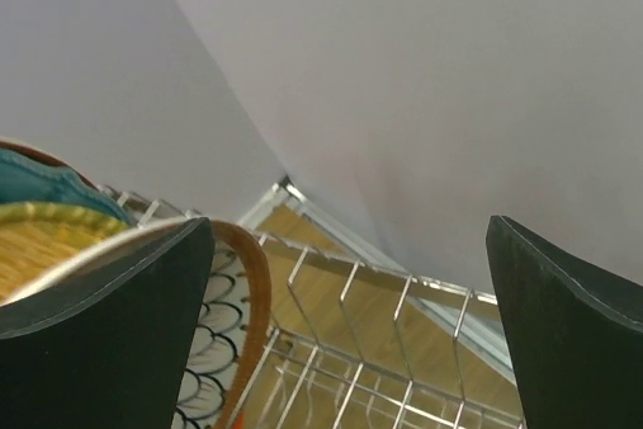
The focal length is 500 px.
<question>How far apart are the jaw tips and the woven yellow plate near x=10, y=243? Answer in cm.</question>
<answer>20.8</answer>
